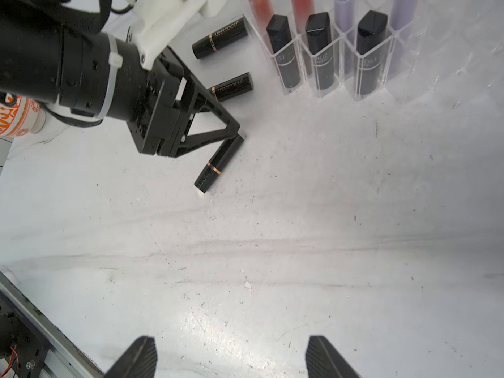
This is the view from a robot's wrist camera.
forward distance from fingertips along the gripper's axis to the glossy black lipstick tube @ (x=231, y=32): 32.8cm
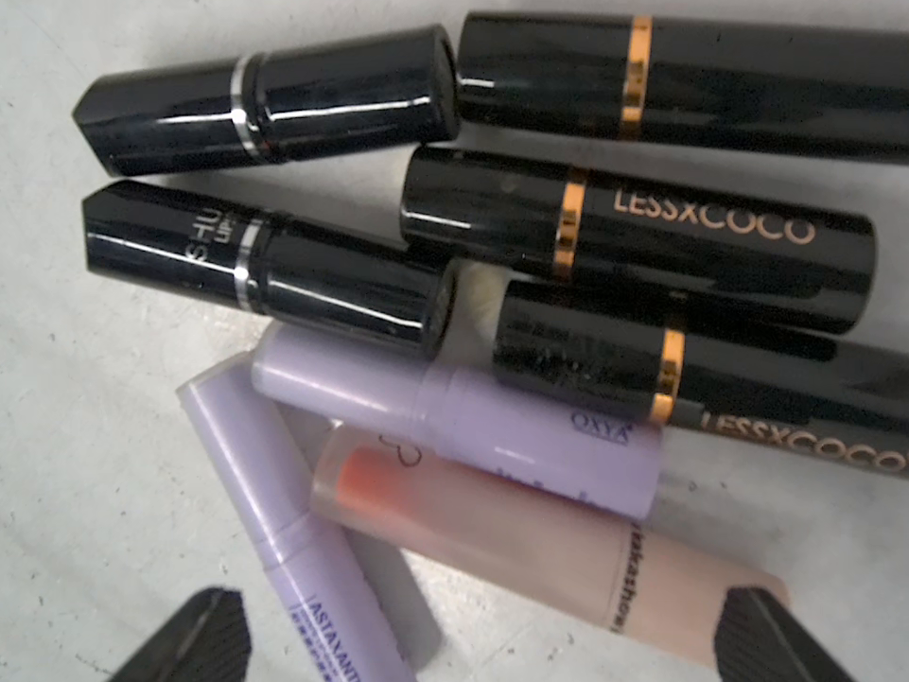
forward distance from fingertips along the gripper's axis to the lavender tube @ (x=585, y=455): 2.9cm
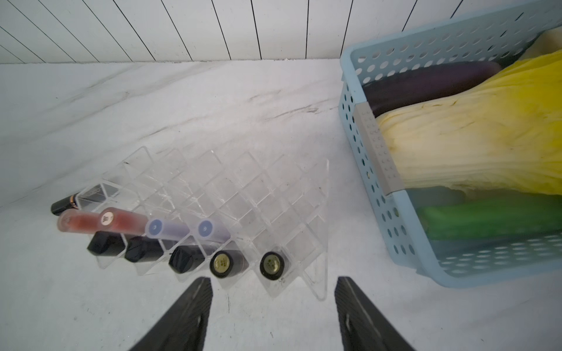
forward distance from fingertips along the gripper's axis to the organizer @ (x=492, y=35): 19.2cm
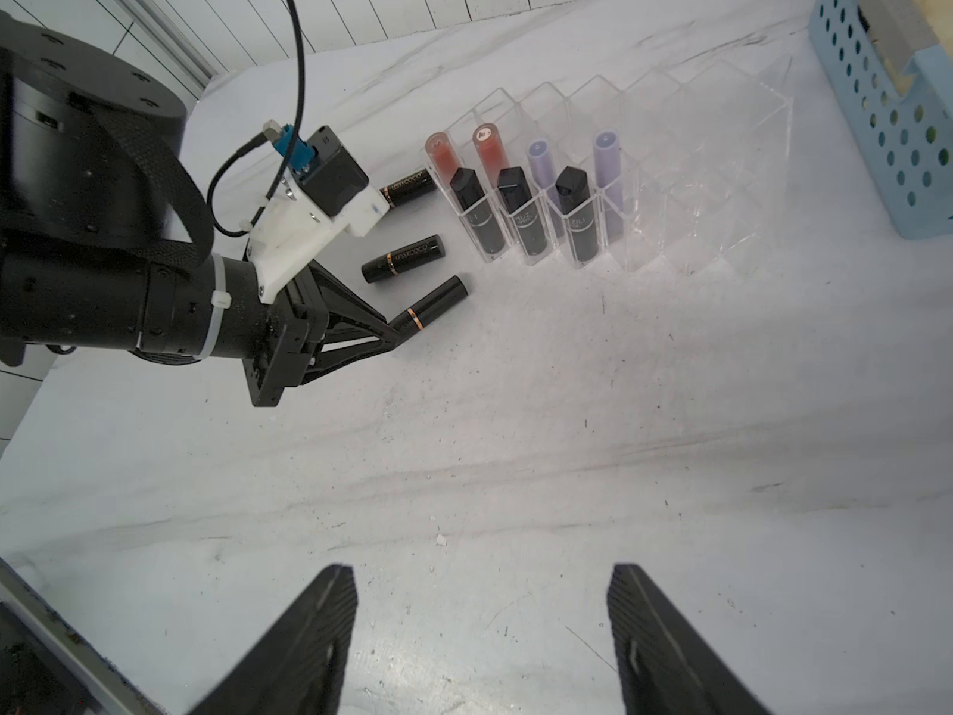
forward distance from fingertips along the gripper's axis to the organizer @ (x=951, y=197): 16.4cm
